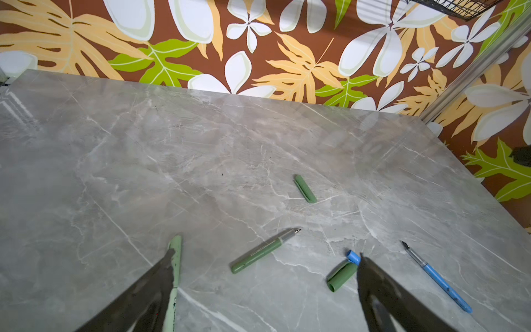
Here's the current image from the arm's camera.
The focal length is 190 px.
[request] Checking alignment with the pale green pen at (176,259): does the arm go left or right?
[reply] left
[request] Going 3 in along the direction the fingers point: short of the blue pen at (436,277) still?
[reply] Yep.
[request] I'm trying to aim at the blue pen at (436,277) — tell me the sideways and up/down shift. (Unit: inches)
[reply] right by 11.6; down by 8.5
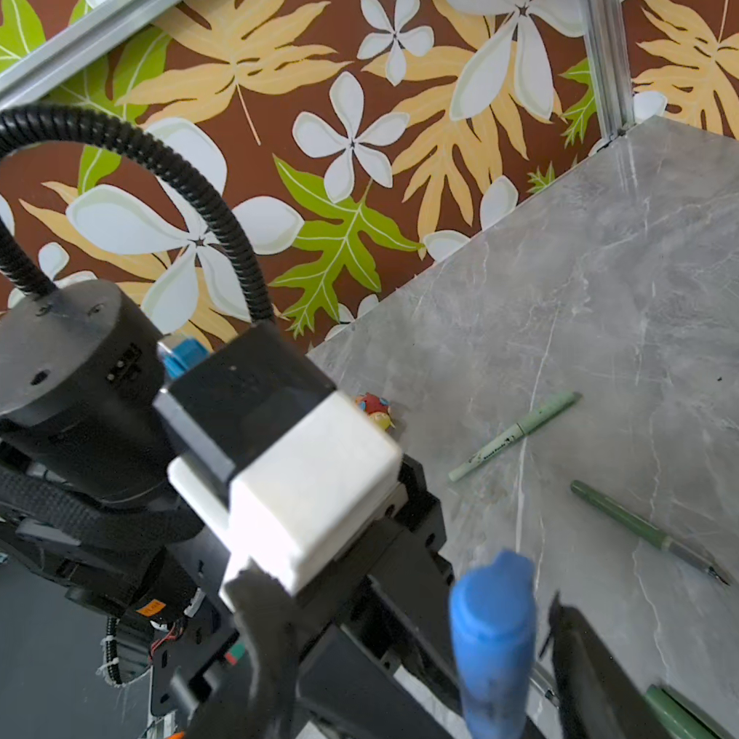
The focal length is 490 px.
[request] Checking alignment with the pale green pen at (514,436): does the arm go left or right?
[reply] right
[request] Going 5 in along the direction the fingers point: short of the dark green pen at (646,530) still?
[reply] Yep.
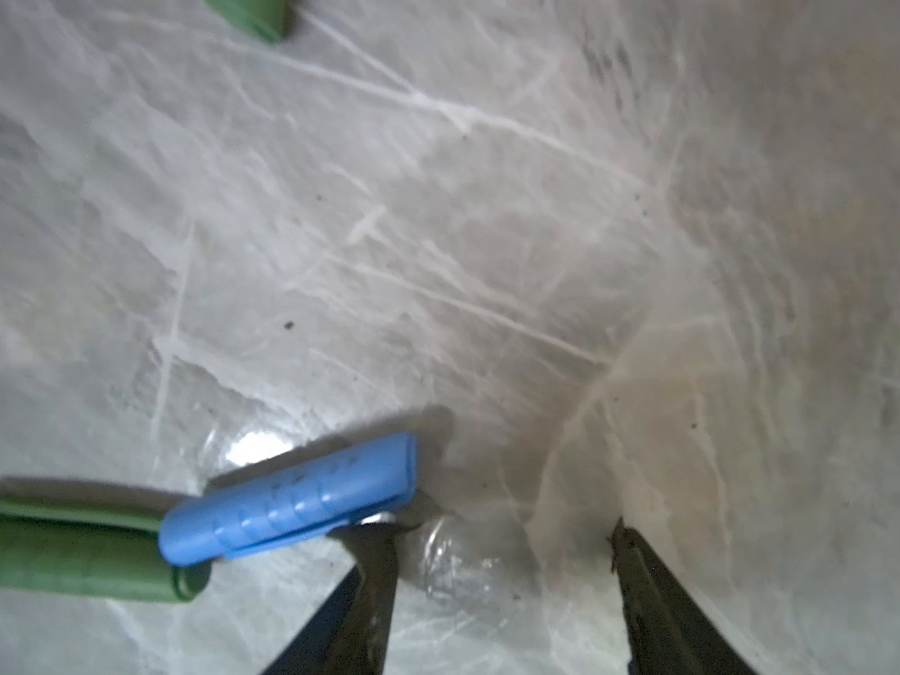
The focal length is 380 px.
[request] Checking alignment with the dark green cap at (70,555): does the arm go left or right?
[reply] left
